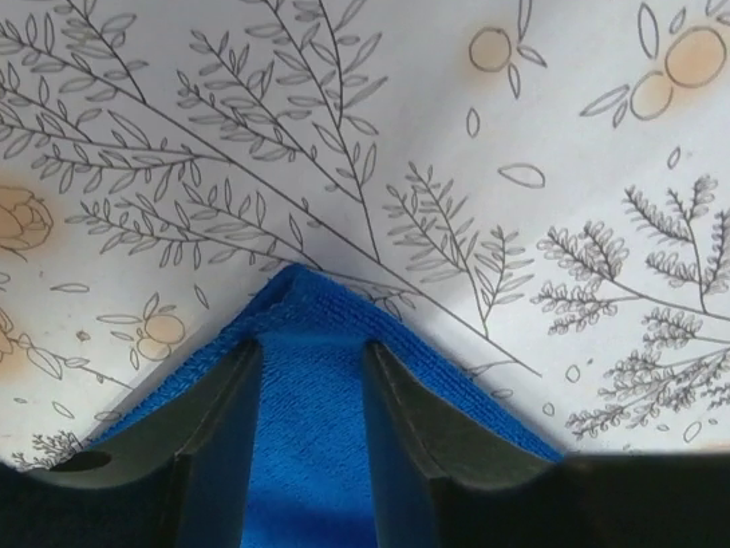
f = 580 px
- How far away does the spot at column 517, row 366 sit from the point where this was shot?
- 0.17m
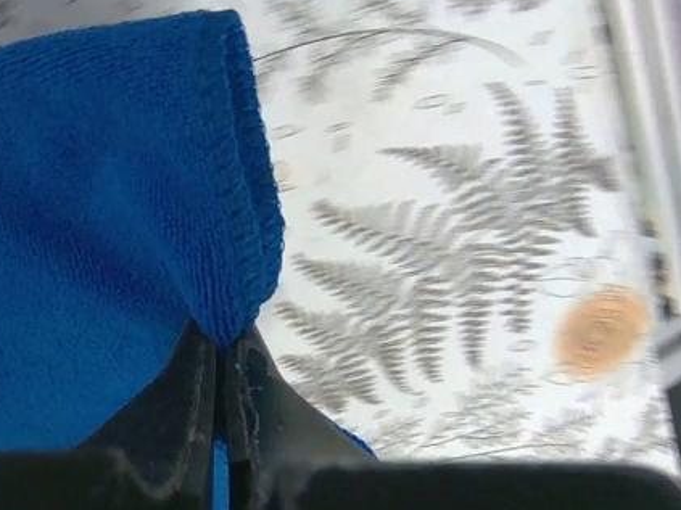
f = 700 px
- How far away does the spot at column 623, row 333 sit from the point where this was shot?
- 0.31m
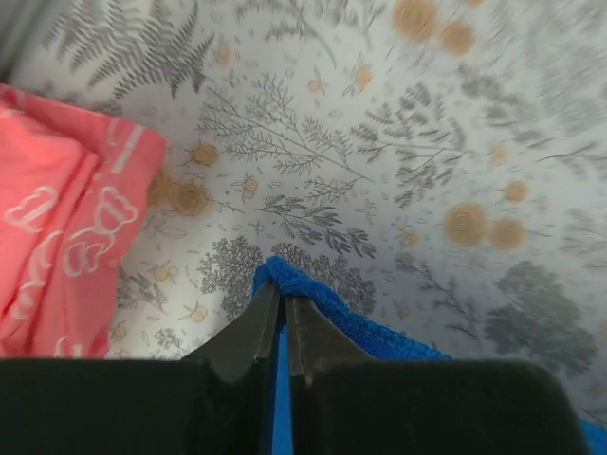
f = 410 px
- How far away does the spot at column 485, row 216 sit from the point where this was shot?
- 0.37m
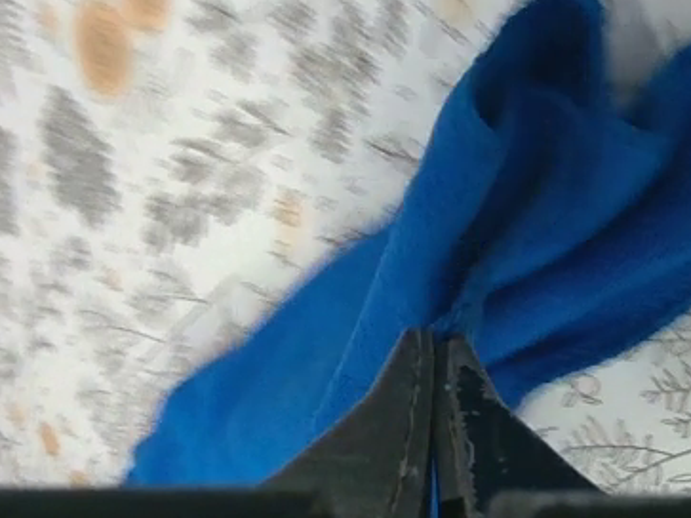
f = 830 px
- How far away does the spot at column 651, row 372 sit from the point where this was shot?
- 0.20m
